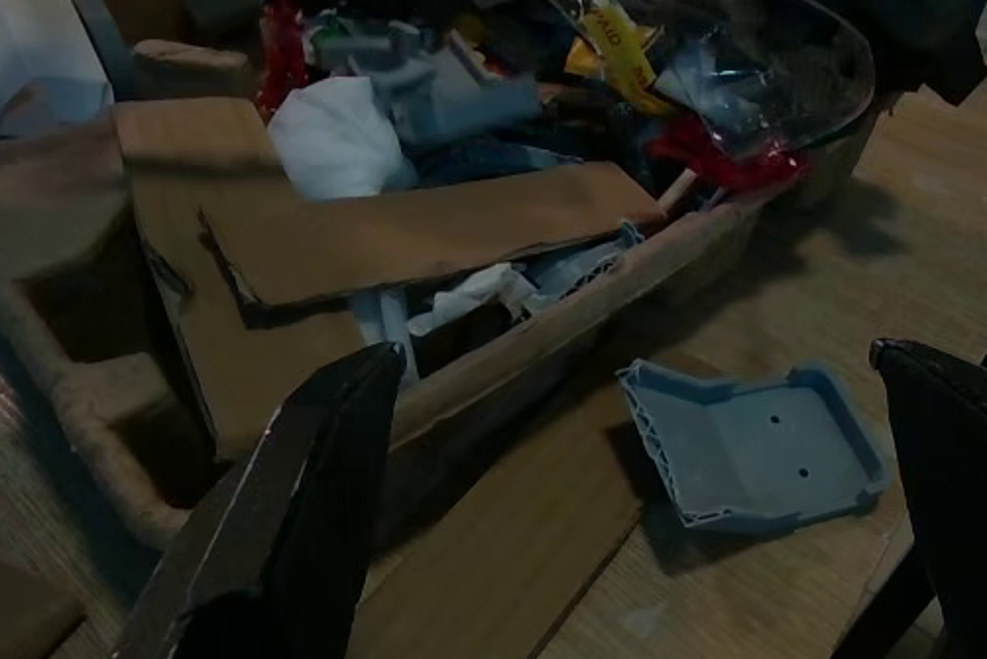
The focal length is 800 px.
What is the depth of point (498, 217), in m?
0.21
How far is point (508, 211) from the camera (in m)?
0.22
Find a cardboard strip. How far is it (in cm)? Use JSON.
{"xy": [291, 254], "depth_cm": 18.5}
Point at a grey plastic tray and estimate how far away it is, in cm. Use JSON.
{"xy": [773, 457], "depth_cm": 23.3}
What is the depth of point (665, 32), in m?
0.28
